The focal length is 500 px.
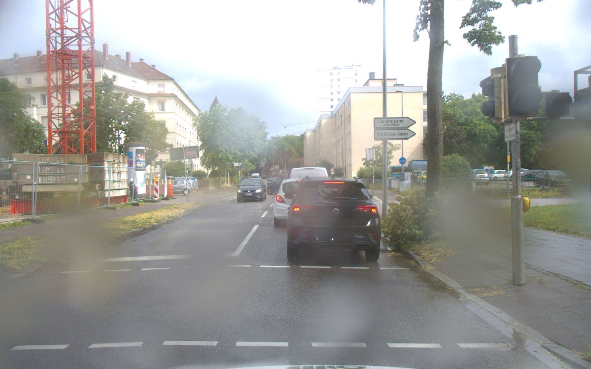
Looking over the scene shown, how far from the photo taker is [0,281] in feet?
26.3

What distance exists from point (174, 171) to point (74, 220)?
46.4 m

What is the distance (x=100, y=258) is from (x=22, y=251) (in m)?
1.45

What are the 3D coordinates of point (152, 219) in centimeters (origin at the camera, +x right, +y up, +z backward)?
(-533, -130, -1792)

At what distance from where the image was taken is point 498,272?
24.8ft

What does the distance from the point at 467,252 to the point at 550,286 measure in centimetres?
282

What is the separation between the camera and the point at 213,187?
64.8 metres

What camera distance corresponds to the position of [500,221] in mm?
14759

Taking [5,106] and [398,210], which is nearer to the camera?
[398,210]

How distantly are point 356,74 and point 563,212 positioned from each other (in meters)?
7.73

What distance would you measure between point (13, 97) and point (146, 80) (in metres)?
35.4

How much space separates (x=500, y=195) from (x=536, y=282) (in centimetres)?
2573

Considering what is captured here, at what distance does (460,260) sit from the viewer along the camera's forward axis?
8767 millimetres

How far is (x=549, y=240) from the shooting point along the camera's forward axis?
407 inches

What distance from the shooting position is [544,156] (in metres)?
77.8

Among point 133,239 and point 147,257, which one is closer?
point 147,257

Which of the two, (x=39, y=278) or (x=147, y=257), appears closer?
(x=39, y=278)

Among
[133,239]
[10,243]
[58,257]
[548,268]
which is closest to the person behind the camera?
[548,268]

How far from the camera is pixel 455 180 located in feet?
123

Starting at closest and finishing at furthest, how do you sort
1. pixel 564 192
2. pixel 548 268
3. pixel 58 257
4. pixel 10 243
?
pixel 548 268 → pixel 58 257 → pixel 10 243 → pixel 564 192

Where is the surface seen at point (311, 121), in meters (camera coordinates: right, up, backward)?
(0.38, 1.95, -16.86)

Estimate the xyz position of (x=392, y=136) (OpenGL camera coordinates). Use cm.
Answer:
(312, 145, -1674)

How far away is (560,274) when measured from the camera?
280 inches
